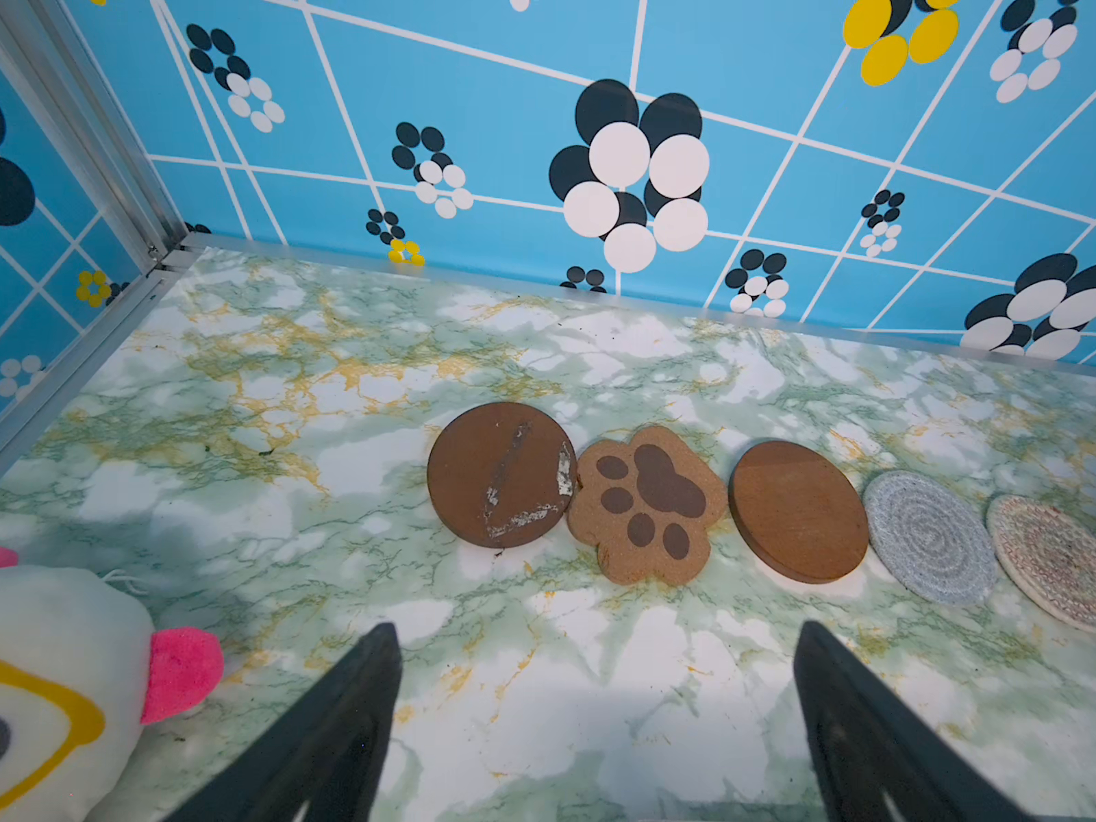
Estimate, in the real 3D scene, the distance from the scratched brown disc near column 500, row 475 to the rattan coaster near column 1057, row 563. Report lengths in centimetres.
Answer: 45.5cm
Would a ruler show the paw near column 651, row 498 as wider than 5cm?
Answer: yes
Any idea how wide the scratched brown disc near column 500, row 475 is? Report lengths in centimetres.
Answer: 11.1cm
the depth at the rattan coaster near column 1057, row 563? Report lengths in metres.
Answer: 0.375m
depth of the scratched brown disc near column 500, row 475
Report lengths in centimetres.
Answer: 34.9cm
